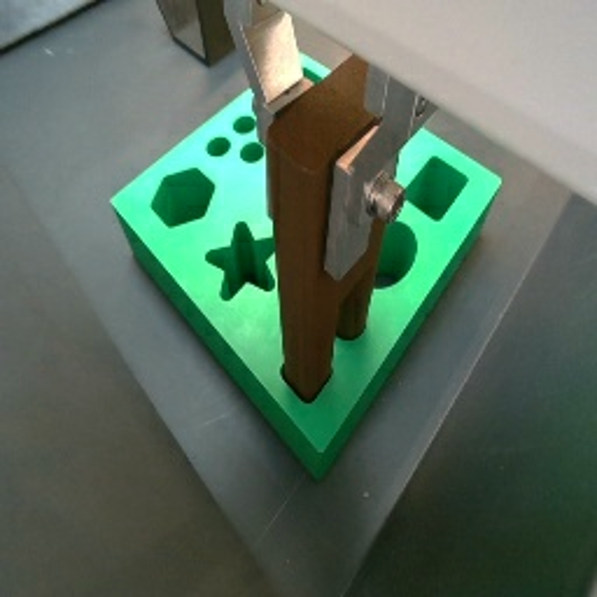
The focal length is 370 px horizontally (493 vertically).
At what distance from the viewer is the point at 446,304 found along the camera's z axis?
30.9 cm

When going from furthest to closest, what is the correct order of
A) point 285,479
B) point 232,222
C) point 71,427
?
point 232,222
point 285,479
point 71,427

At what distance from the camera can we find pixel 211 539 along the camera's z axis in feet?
0.719

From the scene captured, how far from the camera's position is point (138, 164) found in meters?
0.394

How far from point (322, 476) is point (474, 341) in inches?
5.88

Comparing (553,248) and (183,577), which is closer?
(183,577)

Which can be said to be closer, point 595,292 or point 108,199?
point 595,292

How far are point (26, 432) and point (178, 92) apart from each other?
1.164 feet

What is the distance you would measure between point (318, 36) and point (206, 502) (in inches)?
18.22

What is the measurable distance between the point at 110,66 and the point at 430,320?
18.42 inches

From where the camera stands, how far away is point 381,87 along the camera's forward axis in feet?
0.320

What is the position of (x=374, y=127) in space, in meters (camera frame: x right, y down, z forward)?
(0.028, -0.044, 0.121)

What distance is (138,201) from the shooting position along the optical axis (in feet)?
0.987

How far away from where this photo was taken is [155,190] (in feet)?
1.007

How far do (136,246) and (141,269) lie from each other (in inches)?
1.03

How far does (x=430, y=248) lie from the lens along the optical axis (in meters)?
0.272

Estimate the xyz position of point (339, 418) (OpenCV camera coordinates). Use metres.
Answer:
(0.029, 0.053, 0.218)

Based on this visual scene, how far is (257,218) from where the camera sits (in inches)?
11.40

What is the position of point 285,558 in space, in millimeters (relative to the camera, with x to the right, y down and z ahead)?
(-4, 123, 231)

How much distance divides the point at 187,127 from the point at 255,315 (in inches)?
9.89

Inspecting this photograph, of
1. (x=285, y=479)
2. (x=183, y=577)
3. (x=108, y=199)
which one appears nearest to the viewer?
(x=183, y=577)

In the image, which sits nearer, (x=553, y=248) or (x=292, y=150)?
(x=292, y=150)

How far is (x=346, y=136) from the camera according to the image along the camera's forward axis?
116 millimetres
